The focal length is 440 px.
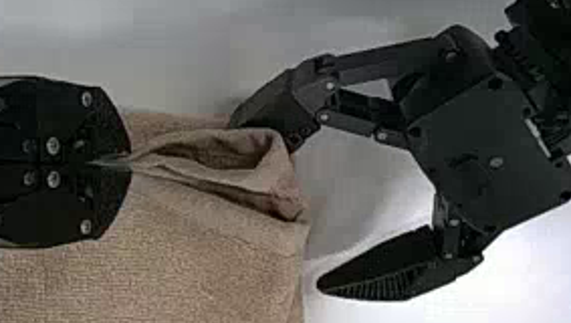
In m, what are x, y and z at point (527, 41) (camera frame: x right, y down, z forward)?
(0.096, -0.048, 0.175)

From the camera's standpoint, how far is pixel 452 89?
6.85 inches

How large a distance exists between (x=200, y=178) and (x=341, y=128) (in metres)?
0.07

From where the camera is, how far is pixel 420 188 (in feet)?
0.94

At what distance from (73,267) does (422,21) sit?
23.3 cm

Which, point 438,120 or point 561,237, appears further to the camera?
point 561,237

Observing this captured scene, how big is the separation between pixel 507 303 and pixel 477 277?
4.3 centimetres

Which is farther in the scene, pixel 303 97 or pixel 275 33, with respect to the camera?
pixel 275 33

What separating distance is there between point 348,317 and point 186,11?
228 mm

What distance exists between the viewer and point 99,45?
0.21 metres

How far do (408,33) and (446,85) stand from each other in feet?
0.28

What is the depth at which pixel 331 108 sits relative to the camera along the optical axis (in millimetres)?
196

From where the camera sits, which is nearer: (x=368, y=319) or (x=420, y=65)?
(x=420, y=65)

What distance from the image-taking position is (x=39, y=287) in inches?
8.66

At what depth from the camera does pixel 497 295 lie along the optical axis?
33.7cm

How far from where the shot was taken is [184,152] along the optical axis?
0.22 meters

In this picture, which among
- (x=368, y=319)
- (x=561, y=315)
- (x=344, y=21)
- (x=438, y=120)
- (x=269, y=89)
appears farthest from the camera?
(x=561, y=315)

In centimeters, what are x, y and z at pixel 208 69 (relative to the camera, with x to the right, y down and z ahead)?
(-4.0, -4.8, 22.9)

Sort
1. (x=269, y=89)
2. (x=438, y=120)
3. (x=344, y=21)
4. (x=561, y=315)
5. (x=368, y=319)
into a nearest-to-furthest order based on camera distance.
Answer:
(x=438, y=120) < (x=269, y=89) < (x=344, y=21) < (x=368, y=319) < (x=561, y=315)

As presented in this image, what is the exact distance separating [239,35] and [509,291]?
280 millimetres

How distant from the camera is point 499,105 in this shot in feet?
0.57

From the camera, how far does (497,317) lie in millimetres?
345

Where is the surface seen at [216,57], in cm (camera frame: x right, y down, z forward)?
(-3.6, -5.4, 22.8)
